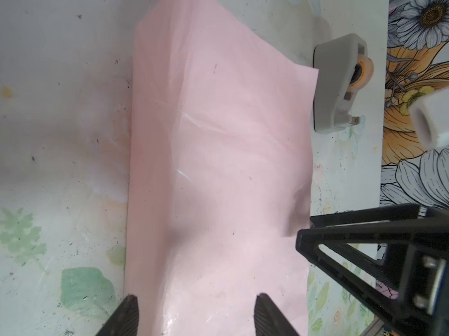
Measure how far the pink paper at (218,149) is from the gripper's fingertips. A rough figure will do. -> 7 cm
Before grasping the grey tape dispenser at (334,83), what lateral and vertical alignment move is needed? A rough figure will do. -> Right 19 cm; up 7 cm
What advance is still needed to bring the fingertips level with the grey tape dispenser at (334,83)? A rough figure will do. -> 26 cm
